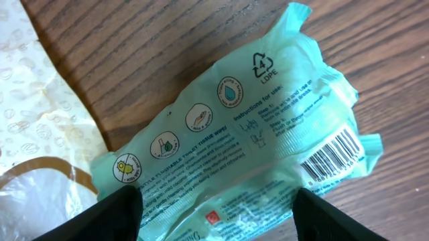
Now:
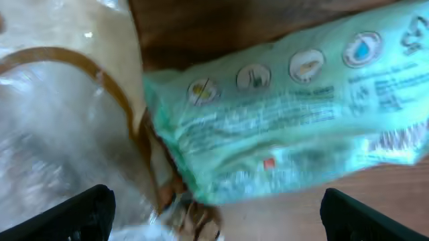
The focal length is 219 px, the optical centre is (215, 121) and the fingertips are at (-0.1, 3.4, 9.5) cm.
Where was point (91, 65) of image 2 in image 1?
[66, 165]
